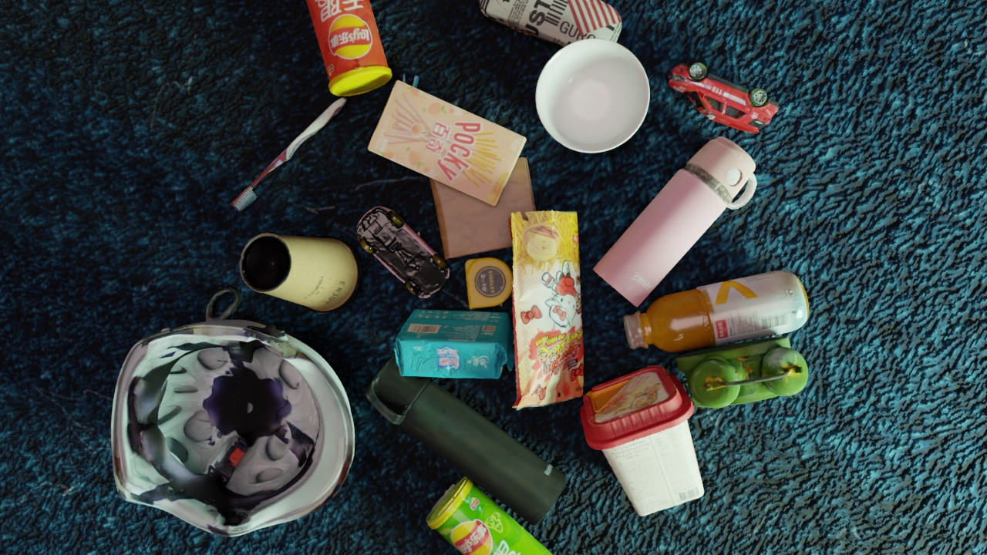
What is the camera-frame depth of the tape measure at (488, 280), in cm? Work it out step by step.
Edges: (488, 257), (488, 307)
Actual size across the view: about 5.8 cm
Size in pixels = 307 - 257 = 50 px
Focal length: about 710 px
Distance from the camera = focal length * actual size / size in pixels = 710 * 5.8 / 50 = 82.4 cm
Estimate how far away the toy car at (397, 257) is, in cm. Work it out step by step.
Edges: (363, 215), (441, 287)
Actual size across the view: about 12.4 cm
Size in pixels = sqrt((441 - 363)^2 + (287 - 215)^2) = 106 px
Distance from the camera = focal length * actual size / size in pixels = 710 * 12.4 / 106 = 83.1 cm
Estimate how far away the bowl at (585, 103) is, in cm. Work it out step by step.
Edges: (535, 96), (649, 96)
Actual size across the view: about 12.4 cm
Size in pixels = 649 - 535 = 114 px
Distance from the camera = focal length * actual size / size in pixels = 710 * 12.4 / 114 = 77.2 cm
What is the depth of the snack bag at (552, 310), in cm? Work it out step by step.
Edges: (544, 210), (549, 404)
Actual size across the view: about 21.1 cm
Size in pixels = sqrt((549 - 544)^2 + (404 - 210)^2) = 194 px
Distance from the camera = focal length * actual size / size in pixels = 710 * 21.1 / 194 = 77.2 cm
